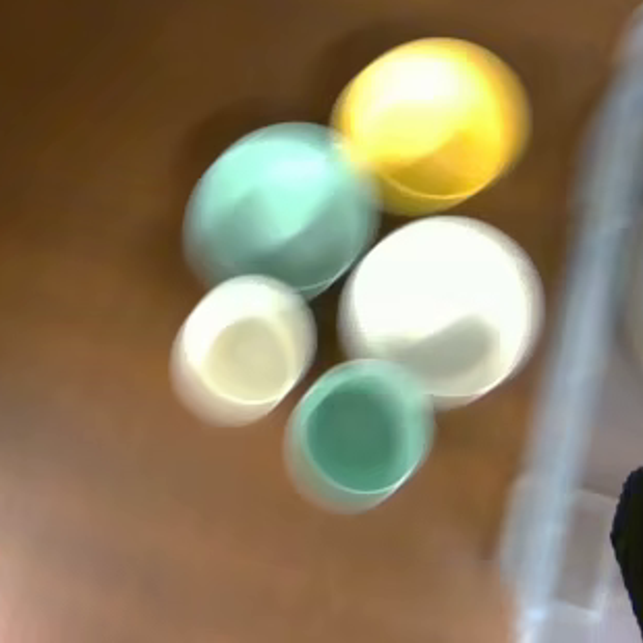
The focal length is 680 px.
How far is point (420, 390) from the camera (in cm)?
46.2
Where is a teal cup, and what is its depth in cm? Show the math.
Position in the image: (281, 210)
Opposite edges: (191, 196), (376, 218)
Apparent span = sqrt((376 - 191)^2 + (218 - 196)^2) = 186 px
True span ≈ 12.8 cm
Depth = focal length * true span / apparent span = 680 * 12.8 / 186 = 46.8 cm
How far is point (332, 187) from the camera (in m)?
0.504
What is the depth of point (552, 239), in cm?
49.5
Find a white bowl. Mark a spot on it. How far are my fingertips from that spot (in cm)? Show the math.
Where the fingertips would meet: pixel (296, 510), depth ≈ 9.5 cm
White bowl: pixel (440, 312), depth ≈ 48.6 cm
Forward = object depth - fingertip depth = 48.6 - 9.5 = 39.1 cm
Right of the fingertips ≈ 10.0 cm
Down from the fingertips ≈ -0.5 cm
Total distance = sqrt(forward^2 + right^2 + down^2) = sqrt(39.1^2 + 10.0^2 + (-0.5)^2) = 40.4 cm
